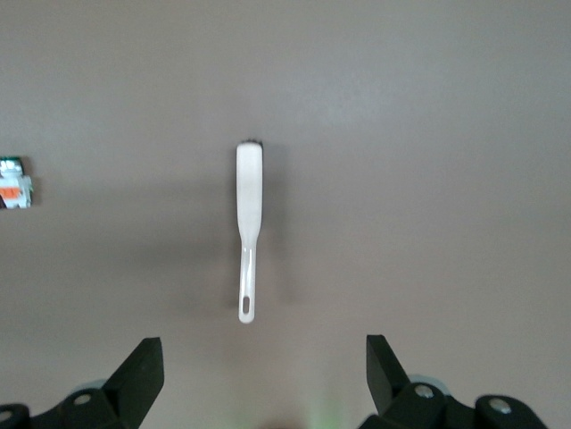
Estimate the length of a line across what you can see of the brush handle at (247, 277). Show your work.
Physical size ≈ 13.0 cm
Opposite edges: (246, 323), (248, 247)
Size in the image = √((248 - 246)² + (323 - 247)²) = 76 px
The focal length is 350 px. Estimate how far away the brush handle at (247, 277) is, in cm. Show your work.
Depth = focal length · physical size / size in the image = 350 · 13.0 / 76 = 59.9 cm
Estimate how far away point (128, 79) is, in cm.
53.5
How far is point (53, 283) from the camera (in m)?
0.620
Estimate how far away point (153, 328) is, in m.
0.641
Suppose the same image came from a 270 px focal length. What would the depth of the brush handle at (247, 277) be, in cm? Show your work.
Depth = focal length · physical size / size in the image = 270 · 13.0 / 76 = 46.2 cm
